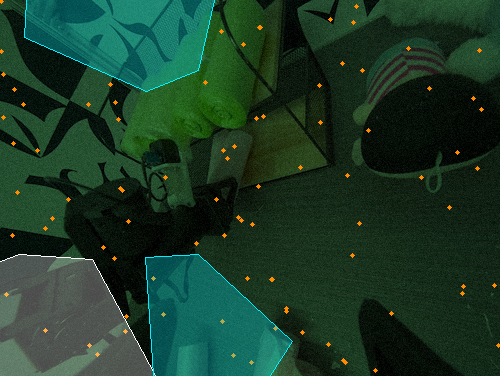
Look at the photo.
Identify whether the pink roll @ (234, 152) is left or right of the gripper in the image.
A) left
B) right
A) left
